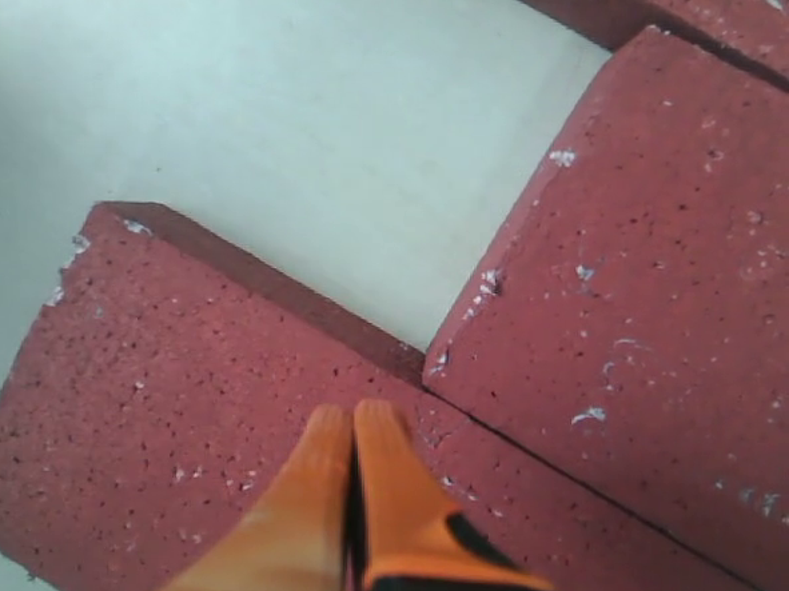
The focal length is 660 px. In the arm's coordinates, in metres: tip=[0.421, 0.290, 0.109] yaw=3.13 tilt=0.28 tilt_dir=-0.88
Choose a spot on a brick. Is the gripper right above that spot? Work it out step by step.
Brick: pixel (616, 332)
Going straight down, the gripper lands at: (414, 319)
Error right in the image ≈ 0.060 m
Error up in the image ≈ 0.009 m
Image right, in the arm's axes = (cos(yaw), sin(yaw)) = (cos(3.13), sin(3.13)) = (-1.000, 0.012)
Image up, in the arm's axes = (-sin(yaw), cos(yaw)) = (-0.012, -1.000)
Move = error right · image right + error up · image up = 0.060 · (-1.000, 0.012) + 0.009 · (-0.012, -1.000) = (-0.060, -0.008) m
Target = tip + move = (0.421, 0.290) + (-0.060, -0.008) = (0.361, 0.282) m
Distance to move = √((-0.060)² + (-0.008)²) = 0.061 m
Lined up (within 0.02 m)? 0.061 ≥ 0.02, so no
